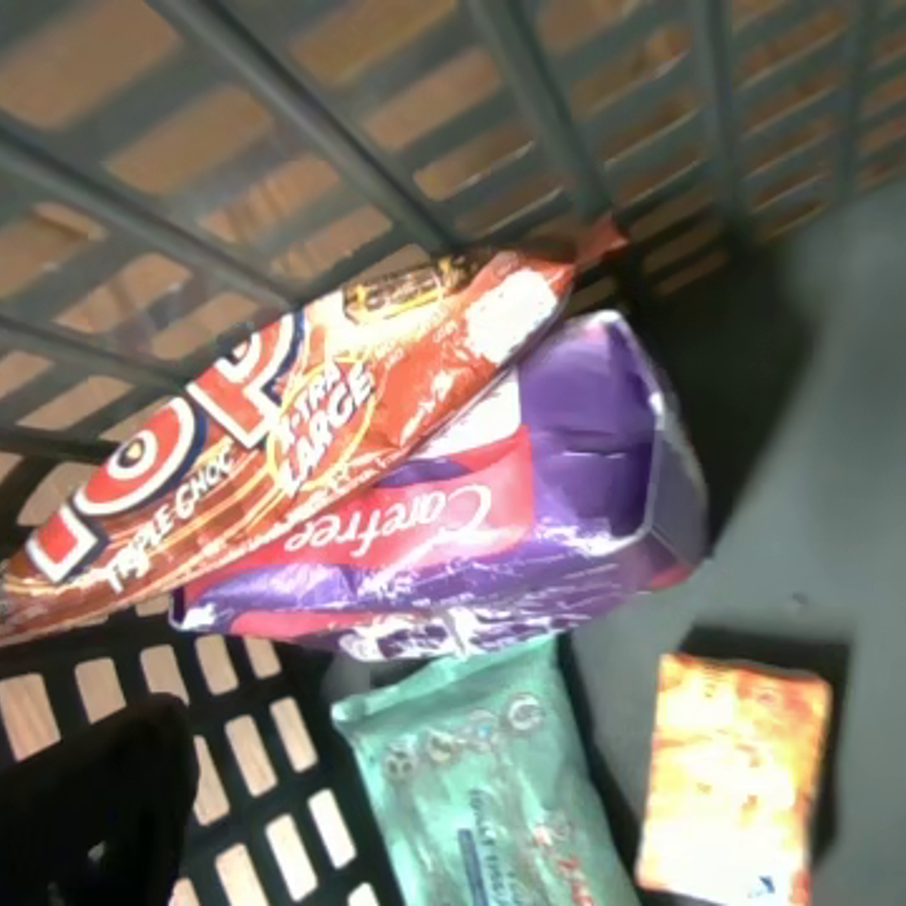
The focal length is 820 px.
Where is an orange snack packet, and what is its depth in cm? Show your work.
Pixel: (741, 713)
Opposite edges: (650, 773), (813, 792)
Size in pixels = √((813 - 650)² + (792 - 773)²) = 164 px
True size ≈ 5.1 cm
Depth = focal length × true size / size in pixels = 820 × 5.1 / 164 = 25.5 cm
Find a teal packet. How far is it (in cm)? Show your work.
Pixel: (461, 733)
Opposite edges: (383, 832), (584, 767)
Size in pixels = √((584 - 383)² + (832 - 767)²) = 211 px
True size ≈ 7.4 cm
Depth = focal length × true size / size in pixels = 820 × 7.4 / 211 = 28.8 cm
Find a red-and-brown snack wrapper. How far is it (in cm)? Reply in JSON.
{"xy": [310, 411], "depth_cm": 18.8}
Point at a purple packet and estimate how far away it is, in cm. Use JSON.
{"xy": [534, 519], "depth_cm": 18.3}
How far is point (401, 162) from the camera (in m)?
0.159
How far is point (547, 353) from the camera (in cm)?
19.3
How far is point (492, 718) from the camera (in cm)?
28.5
